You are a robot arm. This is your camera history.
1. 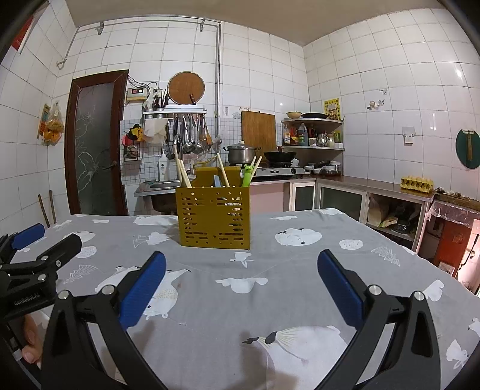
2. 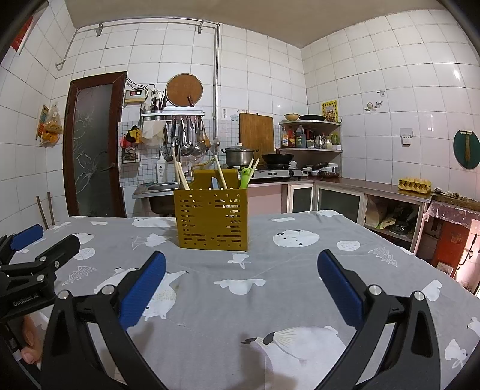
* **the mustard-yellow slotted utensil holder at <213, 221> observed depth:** 37 centimetres.
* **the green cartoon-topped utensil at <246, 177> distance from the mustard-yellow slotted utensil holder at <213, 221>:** 12 centimetres.
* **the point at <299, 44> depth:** 193 centimetres.
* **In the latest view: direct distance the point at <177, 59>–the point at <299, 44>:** 180 centimetres.
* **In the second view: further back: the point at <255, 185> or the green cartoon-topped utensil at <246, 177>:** The point at <255, 185>.
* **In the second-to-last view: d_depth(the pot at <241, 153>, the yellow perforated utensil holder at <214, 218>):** 111 centimetres.
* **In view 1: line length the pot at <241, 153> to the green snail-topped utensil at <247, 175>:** 111 centimetres.
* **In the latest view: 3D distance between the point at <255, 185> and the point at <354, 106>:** 152 centimetres.
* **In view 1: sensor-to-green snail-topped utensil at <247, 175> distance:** 41 centimetres.
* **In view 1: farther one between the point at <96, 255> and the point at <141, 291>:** The point at <96, 255>.
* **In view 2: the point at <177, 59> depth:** 141 centimetres.
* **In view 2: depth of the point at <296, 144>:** 204 centimetres.
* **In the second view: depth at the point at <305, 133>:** 200 centimetres.
